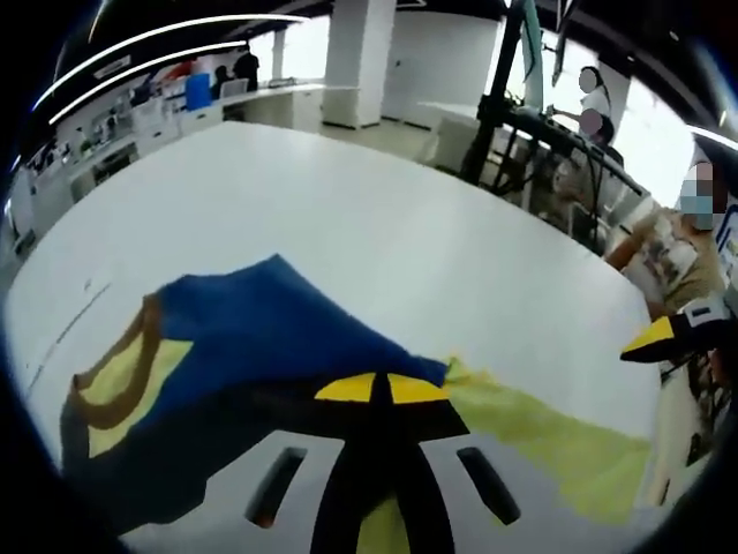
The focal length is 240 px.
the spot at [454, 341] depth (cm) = 15.0
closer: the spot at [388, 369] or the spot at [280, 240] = spot at [388, 369]
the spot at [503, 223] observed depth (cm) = 26.9
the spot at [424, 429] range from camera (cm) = 6.6
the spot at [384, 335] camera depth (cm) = 14.8
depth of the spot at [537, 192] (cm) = 131.1
